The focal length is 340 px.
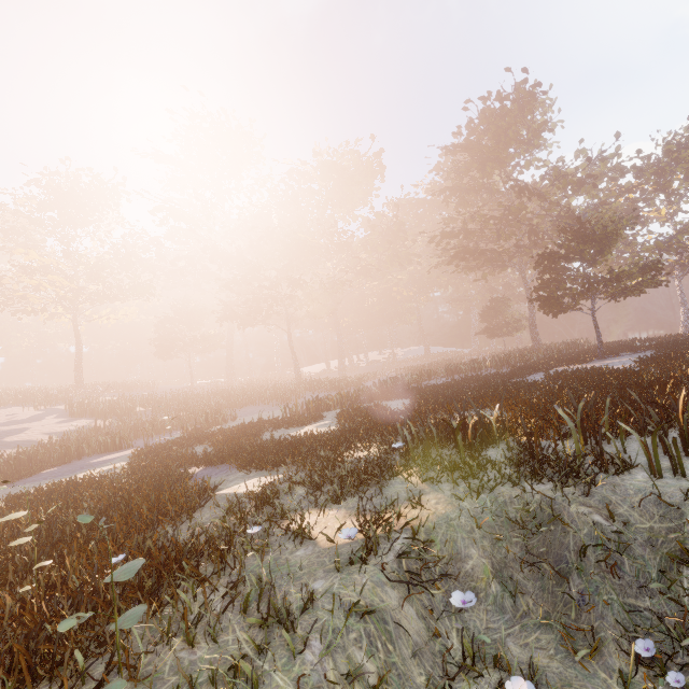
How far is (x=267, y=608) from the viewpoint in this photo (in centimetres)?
345

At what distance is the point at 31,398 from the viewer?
1421 inches

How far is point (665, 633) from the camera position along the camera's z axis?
3.66 metres

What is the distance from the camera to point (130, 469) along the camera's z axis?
41.8 feet

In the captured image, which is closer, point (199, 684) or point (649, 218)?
point (199, 684)

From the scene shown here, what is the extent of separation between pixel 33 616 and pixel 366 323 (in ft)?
242

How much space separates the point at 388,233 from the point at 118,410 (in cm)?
3943

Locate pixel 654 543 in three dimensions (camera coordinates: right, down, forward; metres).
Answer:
(3.83, 2.46, 4.27)

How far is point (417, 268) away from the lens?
60094 millimetres

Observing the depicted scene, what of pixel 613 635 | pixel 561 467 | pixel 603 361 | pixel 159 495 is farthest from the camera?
pixel 603 361

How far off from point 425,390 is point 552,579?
15415mm

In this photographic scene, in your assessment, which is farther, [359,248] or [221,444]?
[359,248]

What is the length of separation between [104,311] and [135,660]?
183 ft

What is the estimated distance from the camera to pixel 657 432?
5.00 m

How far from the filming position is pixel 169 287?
5347cm

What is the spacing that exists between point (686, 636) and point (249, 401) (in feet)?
109

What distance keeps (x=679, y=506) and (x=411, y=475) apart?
385 cm

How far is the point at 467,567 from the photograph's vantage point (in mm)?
4676

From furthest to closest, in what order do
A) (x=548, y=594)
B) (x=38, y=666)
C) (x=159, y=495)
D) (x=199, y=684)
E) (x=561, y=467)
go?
1. (x=159, y=495)
2. (x=561, y=467)
3. (x=548, y=594)
4. (x=38, y=666)
5. (x=199, y=684)

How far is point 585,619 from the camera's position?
3.84m

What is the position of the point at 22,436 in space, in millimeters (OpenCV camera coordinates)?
(-23106, 6596, 24688)

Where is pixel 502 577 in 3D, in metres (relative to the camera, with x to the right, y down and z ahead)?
(2.12, 3.13, 4.62)

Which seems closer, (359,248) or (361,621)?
(361,621)
